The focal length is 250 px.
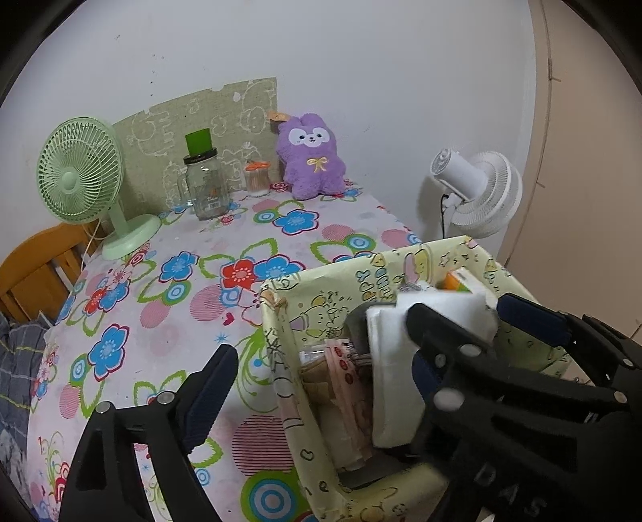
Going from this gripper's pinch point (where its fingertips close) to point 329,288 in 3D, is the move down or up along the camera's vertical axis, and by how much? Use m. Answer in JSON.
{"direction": "up", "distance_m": 0.029}

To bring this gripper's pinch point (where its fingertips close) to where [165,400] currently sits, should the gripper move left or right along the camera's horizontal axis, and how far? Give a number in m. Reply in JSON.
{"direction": "left", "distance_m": 0.056}

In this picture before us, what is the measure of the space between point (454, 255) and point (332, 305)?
0.12 metres

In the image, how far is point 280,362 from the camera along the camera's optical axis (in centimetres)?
12.2

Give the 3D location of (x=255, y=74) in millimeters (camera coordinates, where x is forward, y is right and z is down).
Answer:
(407, -157, -476)

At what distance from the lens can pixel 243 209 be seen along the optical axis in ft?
1.59

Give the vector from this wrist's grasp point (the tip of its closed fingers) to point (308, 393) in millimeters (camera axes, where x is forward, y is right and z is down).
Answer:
(32, -10, 45)

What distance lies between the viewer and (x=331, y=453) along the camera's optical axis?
0.14 metres

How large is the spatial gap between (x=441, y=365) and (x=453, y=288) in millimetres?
134

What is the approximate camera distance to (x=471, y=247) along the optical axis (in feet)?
0.65

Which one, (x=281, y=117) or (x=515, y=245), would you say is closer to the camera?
(x=281, y=117)

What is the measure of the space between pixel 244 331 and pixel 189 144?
0.38 metres

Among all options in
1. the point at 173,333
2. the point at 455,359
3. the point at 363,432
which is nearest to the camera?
the point at 455,359

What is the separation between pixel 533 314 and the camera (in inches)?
4.09

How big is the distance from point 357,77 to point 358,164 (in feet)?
0.84

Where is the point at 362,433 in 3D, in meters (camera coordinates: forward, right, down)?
(0.142, 0.026, 0.103)

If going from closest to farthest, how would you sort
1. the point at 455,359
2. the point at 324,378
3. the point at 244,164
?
the point at 455,359, the point at 324,378, the point at 244,164

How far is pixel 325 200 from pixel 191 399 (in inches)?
18.69

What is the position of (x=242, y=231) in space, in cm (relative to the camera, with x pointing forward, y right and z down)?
(42.0, -14.4, -8.8)

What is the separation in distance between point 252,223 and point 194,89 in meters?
0.38

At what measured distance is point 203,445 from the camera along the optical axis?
16.2cm

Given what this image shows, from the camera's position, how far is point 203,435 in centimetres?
6.8

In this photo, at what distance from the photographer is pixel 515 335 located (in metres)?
0.16

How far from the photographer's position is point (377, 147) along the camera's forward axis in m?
0.62

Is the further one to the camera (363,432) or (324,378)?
(324,378)

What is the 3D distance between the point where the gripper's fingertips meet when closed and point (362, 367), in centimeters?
5.2

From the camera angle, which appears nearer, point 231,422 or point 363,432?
point 363,432
